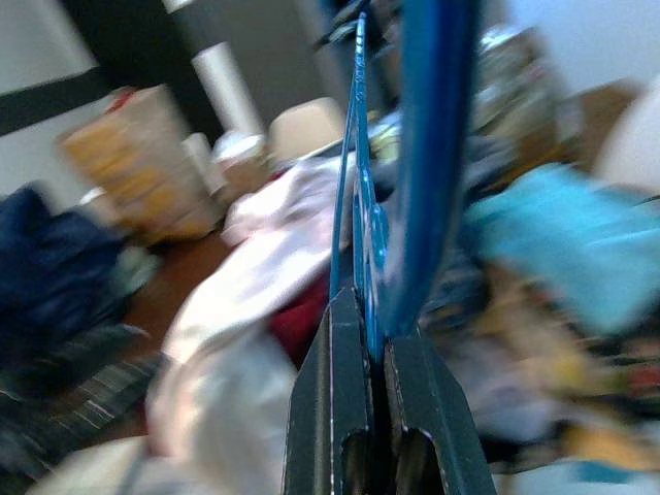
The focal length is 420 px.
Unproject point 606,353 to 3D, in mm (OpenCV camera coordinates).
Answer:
(301, 123, 447)

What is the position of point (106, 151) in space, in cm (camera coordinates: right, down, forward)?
(-41.6, -16.6, 78.5)

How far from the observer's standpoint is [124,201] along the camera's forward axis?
836 millimetres

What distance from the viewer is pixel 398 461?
66 millimetres

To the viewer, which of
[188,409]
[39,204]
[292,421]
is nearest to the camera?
[292,421]

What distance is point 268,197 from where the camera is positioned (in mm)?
452

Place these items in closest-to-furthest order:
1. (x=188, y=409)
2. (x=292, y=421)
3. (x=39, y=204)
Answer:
(x=292, y=421), (x=188, y=409), (x=39, y=204)

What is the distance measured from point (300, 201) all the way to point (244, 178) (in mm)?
418

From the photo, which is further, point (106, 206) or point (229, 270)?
point (106, 206)

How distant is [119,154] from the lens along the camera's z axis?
788 mm

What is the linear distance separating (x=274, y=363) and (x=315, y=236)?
0.444ft

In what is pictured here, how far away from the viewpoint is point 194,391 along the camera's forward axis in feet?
1.231

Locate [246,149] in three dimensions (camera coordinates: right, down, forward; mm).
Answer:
(-170, -191, 881)

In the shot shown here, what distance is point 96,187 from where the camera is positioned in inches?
33.33

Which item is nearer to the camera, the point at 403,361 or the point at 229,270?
the point at 403,361

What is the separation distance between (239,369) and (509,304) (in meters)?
0.315

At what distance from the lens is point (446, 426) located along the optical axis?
65 mm

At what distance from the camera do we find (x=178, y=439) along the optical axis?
368mm

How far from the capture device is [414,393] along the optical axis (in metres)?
0.068

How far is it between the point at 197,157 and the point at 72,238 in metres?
0.289

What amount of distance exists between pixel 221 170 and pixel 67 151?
0.985ft

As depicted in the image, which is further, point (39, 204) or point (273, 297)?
point (39, 204)

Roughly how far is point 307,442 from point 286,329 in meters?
0.355
